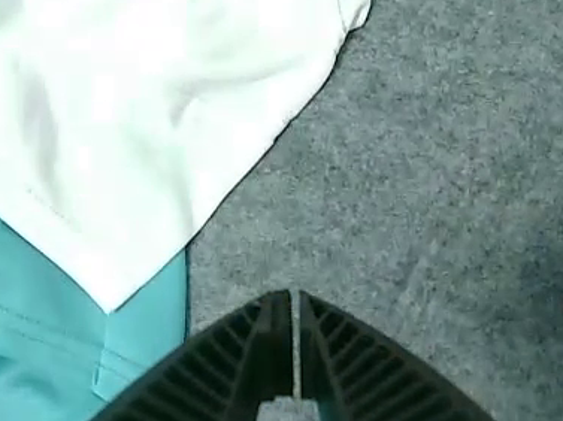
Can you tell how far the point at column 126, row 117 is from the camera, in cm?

29.2cm

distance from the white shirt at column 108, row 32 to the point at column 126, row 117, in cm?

3.8cm

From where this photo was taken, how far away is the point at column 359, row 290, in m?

0.283m

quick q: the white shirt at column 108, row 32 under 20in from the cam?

yes

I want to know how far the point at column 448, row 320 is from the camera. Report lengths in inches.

10.9in

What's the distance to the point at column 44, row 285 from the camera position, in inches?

11.2in

